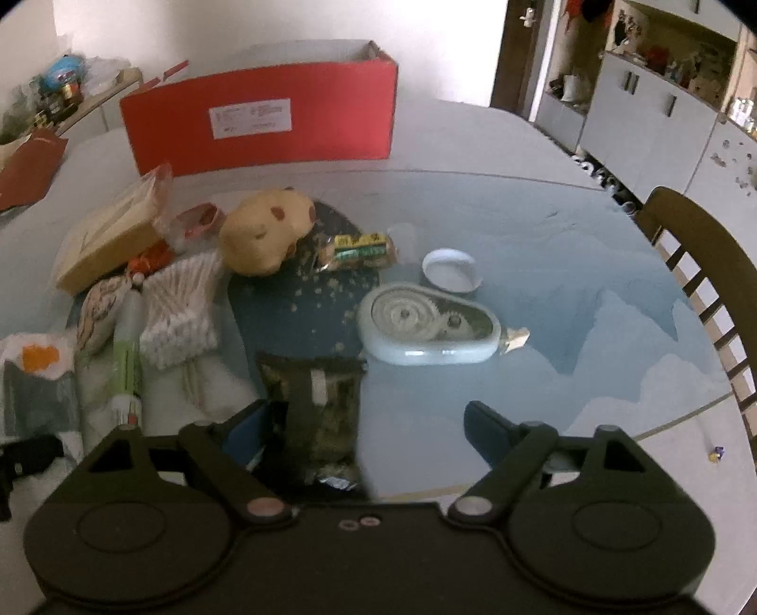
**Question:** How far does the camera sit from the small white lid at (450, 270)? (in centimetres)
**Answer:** Somewhere near 22.6 cm.

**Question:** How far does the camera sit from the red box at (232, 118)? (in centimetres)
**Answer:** Somewhere near 28.2 cm.

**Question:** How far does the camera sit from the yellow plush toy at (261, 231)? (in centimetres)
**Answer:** Somewhere near 19.2 cm.

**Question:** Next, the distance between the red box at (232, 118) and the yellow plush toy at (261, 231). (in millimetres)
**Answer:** Just about 185 mm.

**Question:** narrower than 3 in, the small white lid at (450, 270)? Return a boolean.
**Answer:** True

